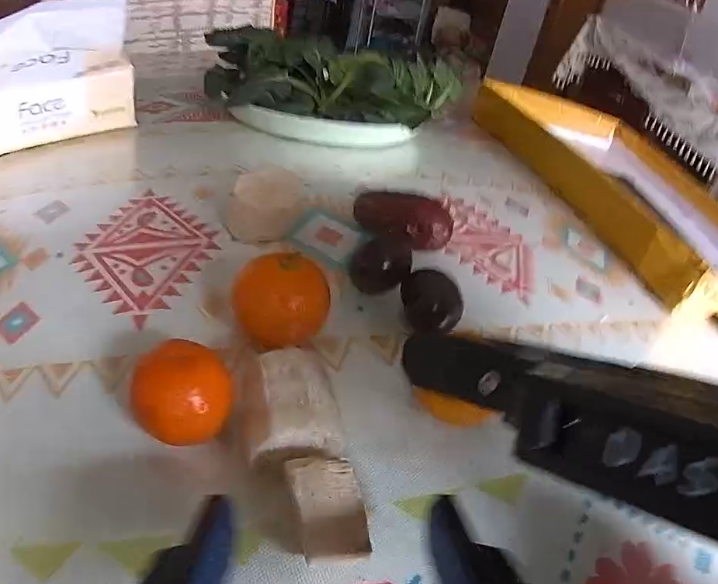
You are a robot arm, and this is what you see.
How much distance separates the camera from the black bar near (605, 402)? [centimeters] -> 6.6 centimeters from the camera.
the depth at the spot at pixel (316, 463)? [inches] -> It's roughly 4.6 inches from the lens.
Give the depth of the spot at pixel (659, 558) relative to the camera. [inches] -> Roughly 5.5 inches from the viewpoint.
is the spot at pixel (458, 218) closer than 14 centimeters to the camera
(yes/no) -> no
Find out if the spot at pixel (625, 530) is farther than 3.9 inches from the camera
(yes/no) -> yes
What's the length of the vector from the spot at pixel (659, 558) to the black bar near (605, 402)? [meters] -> Roughly 0.137 meters.
